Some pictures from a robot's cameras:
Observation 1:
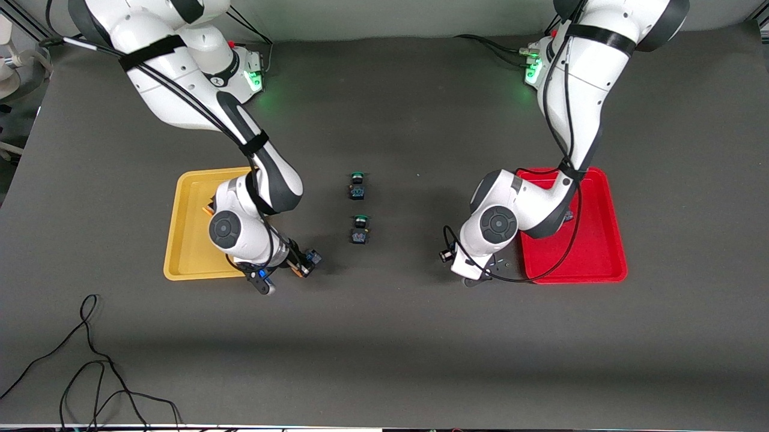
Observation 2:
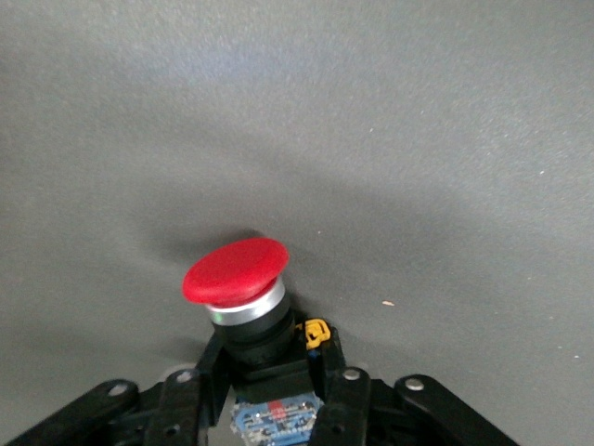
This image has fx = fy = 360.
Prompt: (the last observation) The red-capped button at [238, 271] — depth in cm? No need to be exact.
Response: 12

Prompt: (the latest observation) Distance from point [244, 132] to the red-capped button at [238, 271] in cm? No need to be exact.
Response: 5

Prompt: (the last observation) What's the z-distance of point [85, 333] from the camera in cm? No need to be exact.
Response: 15

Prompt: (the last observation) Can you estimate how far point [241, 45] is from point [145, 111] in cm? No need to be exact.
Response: 4

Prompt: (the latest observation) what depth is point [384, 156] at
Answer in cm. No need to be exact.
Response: 13

